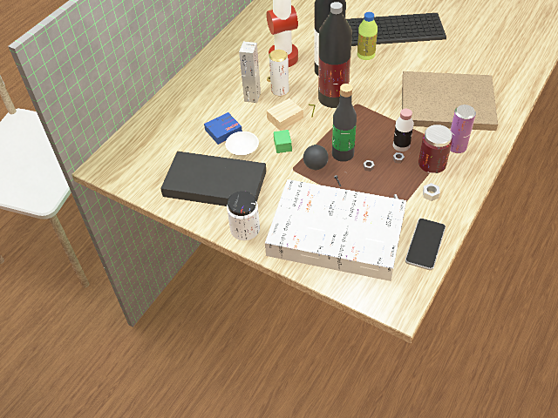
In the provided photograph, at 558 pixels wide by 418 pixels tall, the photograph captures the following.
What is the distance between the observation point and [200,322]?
241.7cm

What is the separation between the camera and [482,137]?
181.5cm

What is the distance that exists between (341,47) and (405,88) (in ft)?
0.89

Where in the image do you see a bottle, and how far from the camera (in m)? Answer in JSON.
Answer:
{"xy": [403, 131], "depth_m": 1.733}

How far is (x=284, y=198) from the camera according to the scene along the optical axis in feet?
5.36

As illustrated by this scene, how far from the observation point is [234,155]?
180.7cm

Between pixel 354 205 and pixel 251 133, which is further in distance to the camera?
pixel 251 133

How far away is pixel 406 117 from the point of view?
170.4 centimetres

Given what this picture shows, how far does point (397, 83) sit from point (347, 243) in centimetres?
65.4

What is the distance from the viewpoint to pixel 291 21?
6.308 feet

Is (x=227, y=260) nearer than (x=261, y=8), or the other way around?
(x=261, y=8)

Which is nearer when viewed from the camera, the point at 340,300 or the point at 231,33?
the point at 340,300

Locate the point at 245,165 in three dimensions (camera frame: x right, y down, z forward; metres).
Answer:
(-0.088, -0.113, 1.734)

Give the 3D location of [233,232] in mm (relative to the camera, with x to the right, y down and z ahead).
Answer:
(-111, 58, 1611)

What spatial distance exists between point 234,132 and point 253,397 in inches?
36.62

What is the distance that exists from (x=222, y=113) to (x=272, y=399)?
0.97 meters

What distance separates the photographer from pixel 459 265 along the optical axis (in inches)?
99.65

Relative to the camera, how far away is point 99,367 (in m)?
2.32
